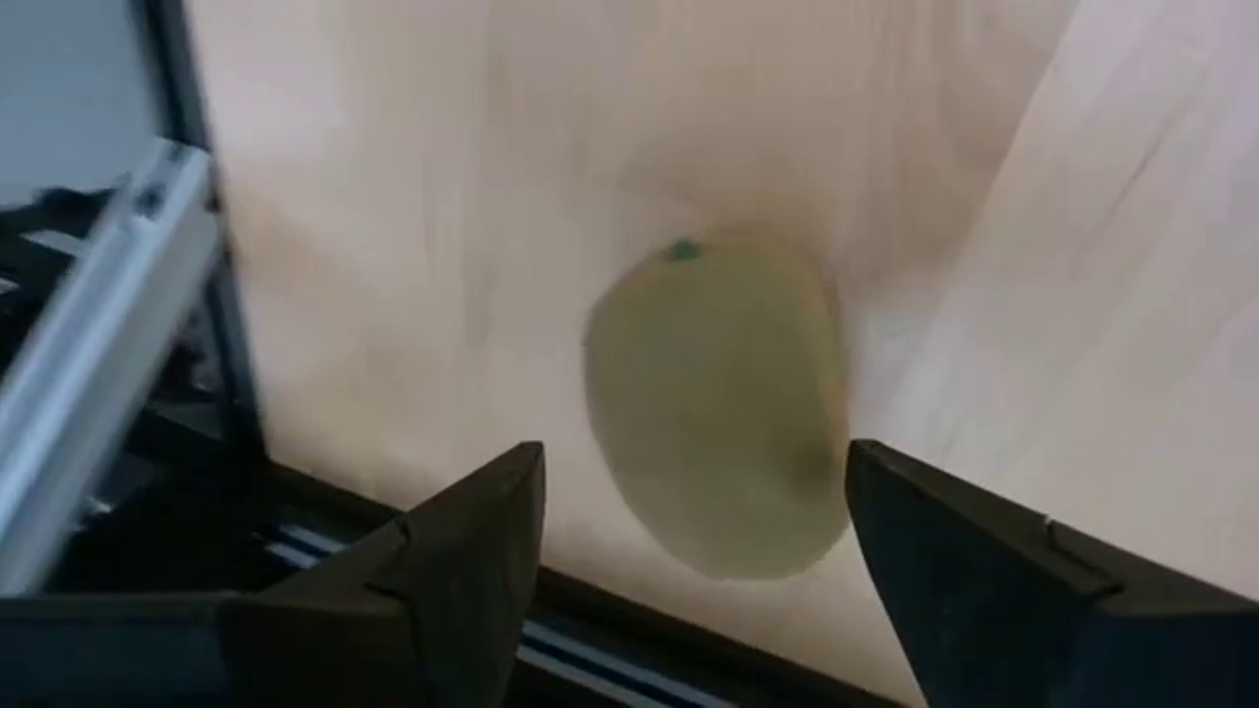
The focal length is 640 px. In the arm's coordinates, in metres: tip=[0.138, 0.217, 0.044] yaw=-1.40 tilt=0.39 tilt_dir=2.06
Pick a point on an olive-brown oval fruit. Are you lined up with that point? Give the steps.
Olive-brown oval fruit: pixel (719, 402)
Spot straight below the gripper: (710, 433)
Gap right in the picture ≈ 0.000 m
Gap up in the picture ≈ 0.006 m
Picture right, in the arm's axes = (cos(yaw), sin(yaw)) = (cos(-1.40), sin(-1.40)) = (0.170, -0.985)
Picture up, in the arm's axes = (-sin(yaw), cos(yaw)) = (0.985, 0.170)
Move = gap right × picture right + gap up × picture up = 0.000 × (0.170, -0.985) + 0.006 × (0.985, 0.170) = (0.006, 0.001) m
Goal = tip + move = (0.138, 0.217) + (0.006, 0.001) = (0.144, 0.218) m
Distance to move = √(0.006² + 0.001²) = 0.006 m
Lined up (within 0.02 m)? 0.006 < 0.02, so yes
